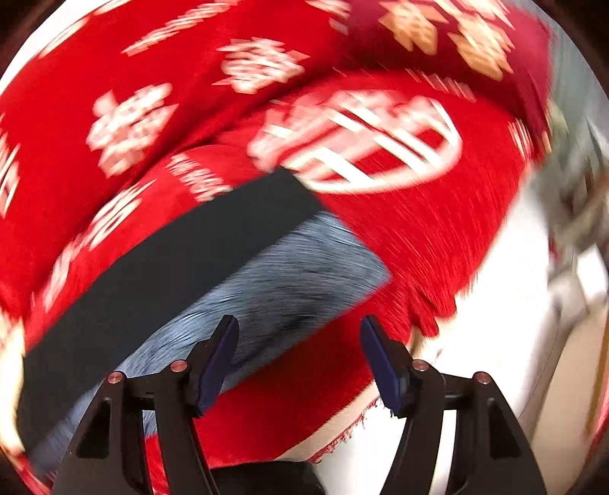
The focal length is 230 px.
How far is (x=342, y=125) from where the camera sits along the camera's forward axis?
271 mm

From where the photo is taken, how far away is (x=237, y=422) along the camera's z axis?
132 millimetres

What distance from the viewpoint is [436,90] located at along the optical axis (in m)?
0.29

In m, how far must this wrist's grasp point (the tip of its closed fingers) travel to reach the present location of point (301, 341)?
0.03

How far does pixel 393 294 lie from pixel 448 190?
0.428ft

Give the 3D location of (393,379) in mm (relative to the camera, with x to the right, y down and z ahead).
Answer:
(34, 43, 71)

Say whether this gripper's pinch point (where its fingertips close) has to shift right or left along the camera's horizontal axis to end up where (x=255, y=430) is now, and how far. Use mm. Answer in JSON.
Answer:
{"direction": "left", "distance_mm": 31}

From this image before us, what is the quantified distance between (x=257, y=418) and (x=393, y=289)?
0.14m

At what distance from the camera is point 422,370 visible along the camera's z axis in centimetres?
7.0

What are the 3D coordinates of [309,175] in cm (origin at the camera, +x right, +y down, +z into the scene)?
(1.1, -9.3, 24.8)

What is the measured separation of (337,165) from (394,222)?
3.70 inches

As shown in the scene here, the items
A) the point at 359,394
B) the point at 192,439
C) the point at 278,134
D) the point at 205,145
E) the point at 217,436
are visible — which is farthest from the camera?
the point at 205,145

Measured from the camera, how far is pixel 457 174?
0.20m

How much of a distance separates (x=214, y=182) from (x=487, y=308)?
365mm

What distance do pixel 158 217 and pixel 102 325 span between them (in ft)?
0.47

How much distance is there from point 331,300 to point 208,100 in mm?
449

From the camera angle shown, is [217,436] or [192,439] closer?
[192,439]

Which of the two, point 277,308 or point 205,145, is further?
point 205,145

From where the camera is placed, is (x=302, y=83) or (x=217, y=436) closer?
(x=217, y=436)

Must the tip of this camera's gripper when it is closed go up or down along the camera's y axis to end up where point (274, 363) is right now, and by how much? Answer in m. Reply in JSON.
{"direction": "down", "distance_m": 0.036}

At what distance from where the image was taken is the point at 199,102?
0.36 m

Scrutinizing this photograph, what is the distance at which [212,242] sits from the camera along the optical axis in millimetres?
180

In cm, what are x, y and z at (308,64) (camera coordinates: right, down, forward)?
(2.2, -44.7, 40.0)

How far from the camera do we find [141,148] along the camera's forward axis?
1.172ft

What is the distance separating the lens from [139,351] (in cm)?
14.3

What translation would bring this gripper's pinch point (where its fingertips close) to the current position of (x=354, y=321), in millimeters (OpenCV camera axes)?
(39, 8, 34)

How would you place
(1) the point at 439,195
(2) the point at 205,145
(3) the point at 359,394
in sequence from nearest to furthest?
(3) the point at 359,394 → (1) the point at 439,195 → (2) the point at 205,145
